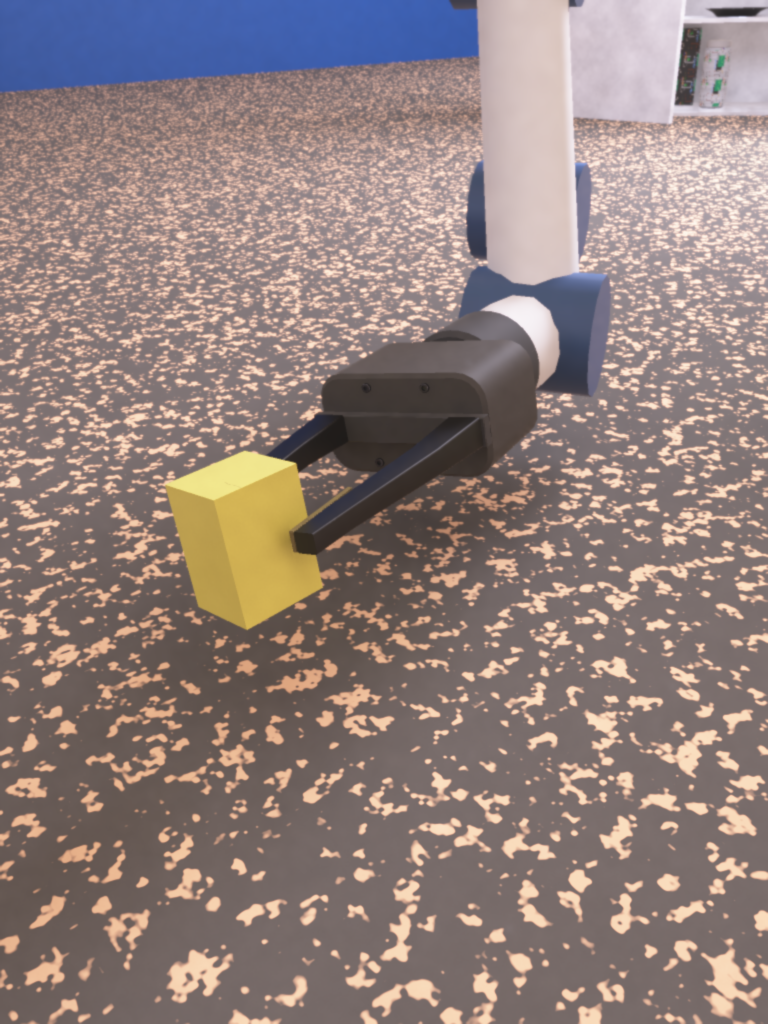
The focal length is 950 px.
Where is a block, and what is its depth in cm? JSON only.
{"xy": [243, 537], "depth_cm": 36.3}
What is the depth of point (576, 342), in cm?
57.8
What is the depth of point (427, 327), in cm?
89.2
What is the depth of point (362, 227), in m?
1.279
